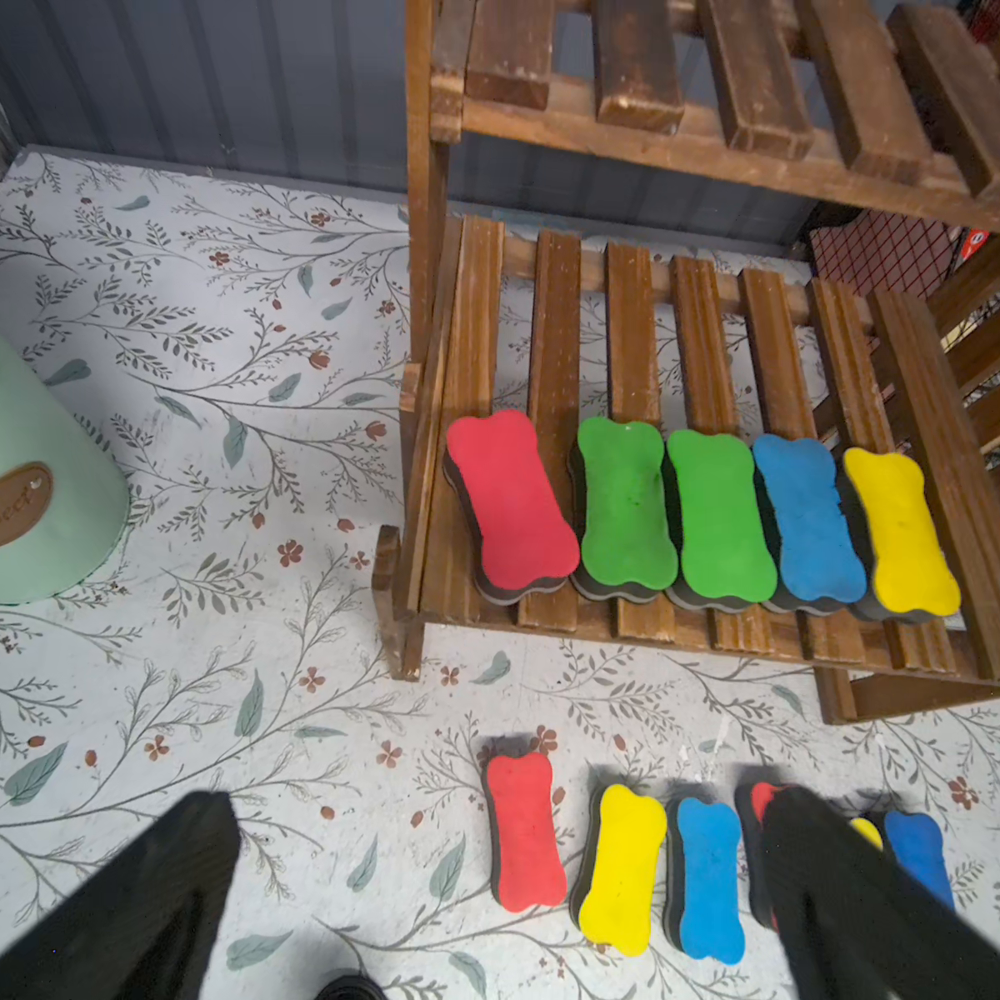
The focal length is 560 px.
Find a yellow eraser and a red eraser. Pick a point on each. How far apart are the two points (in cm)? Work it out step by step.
Yellow eraser: at (616, 911), depth ≈ 29.4 cm
Red eraser: at (532, 883), depth ≈ 29.3 cm
Gap across the image ≈ 4.6 cm
Depth gap = 29.4 - 29.3 = 0.1 cm
Total distance = sqrt(gap across the image^2 + depth gap^2) = sqrt(4.6^2 + 0.1^2) = 4.6 cm
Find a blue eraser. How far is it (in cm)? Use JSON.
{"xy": [704, 821], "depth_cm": 31.7}
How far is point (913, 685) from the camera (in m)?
0.315
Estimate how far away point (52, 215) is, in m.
0.459
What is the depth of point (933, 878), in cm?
31.8
